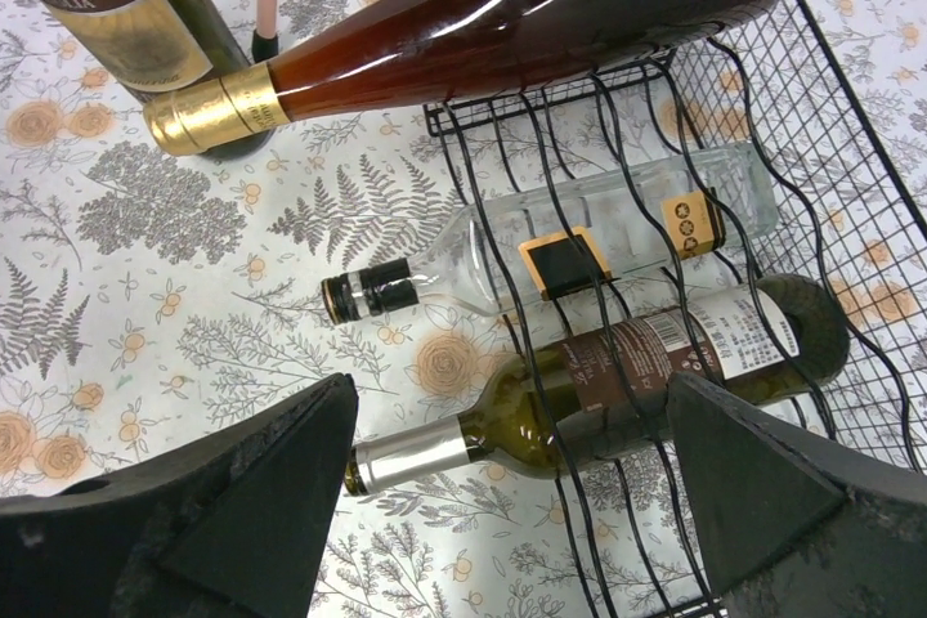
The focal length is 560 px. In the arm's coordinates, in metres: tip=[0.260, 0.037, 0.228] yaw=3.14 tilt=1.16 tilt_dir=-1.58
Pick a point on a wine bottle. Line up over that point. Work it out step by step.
Wine bottle: pixel (498, 431)
Going straight down, the gripper lands at: (508, 431)
Offset right in the image ≈ -0.005 m
Offset up in the image ≈ 0.000 m
Image right, in the arm's axes = (cos(yaw), sin(yaw)) = (cos(3.14), sin(3.14)) = (-1.000, 0.002)
Image up, in the arm's axes = (-sin(yaw), cos(yaw)) = (-0.002, -1.000)
Move = offset right × image right + offset up × image up = -0.005 × (-1.000, 0.002) + 0.000 × (-0.002, -1.000) = (0.005, 0.000) m
Goal = tip + move = (0.260, 0.037) + (0.005, 0.000) = (0.265, 0.037) m
Distance to move = √(0.005² + 0.000²) = 0.005 m
Lined up to begin with (within 0.02 m)? 0.005 < 0.02, so yes
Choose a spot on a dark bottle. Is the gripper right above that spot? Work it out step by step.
Dark bottle: pixel (161, 41)
Going straight down, the gripper lands at: (508, 431)
Offset right in the image ≈ -0.189 m
Offset up in the image ≈ 0.205 m
Image right, in the arm's axes = (cos(yaw), sin(yaw)) = (cos(3.14), sin(3.14)) = (-1.000, 0.002)
Image up, in the arm's axes = (-sin(yaw), cos(yaw)) = (-0.002, -1.000)
Move = offset right × image right + offset up × image up = -0.189 × (-1.000, 0.002) + 0.205 × (-0.002, -1.000) = (0.189, -0.205) m
Goal = tip + move = (0.260, 0.037) + (0.189, -0.205) = (0.449, -0.168) m
Distance to move = √(0.189² + (-0.205)²) = 0.279 m
Lined up (within 0.02 m)? 0.279 ≥ 0.02, so no
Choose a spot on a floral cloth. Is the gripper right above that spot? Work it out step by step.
Floral cloth: pixel (149, 258)
Going straight down, the gripper lands at: (508, 431)
Offset right in the image ≈ -0.254 m
Offset up in the image ≈ 0.128 m
Image right, in the arm's axes = (cos(yaw), sin(yaw)) = (cos(3.14), sin(3.14)) = (-1.000, 0.002)
Image up, in the arm's axes = (-sin(yaw), cos(yaw)) = (-0.002, -1.000)
Move = offset right × image right + offset up × image up = -0.254 × (-1.000, 0.002) + 0.128 × (-0.002, -1.000) = (0.254, -0.129) m
Goal = tip + move = (0.260, 0.037) + (0.254, -0.129) = (0.514, -0.092) m
Distance to move = √(0.254² + (-0.129)²) = 0.285 m
Lined up (within 0.02 m)? 0.285 ≥ 0.02, so no
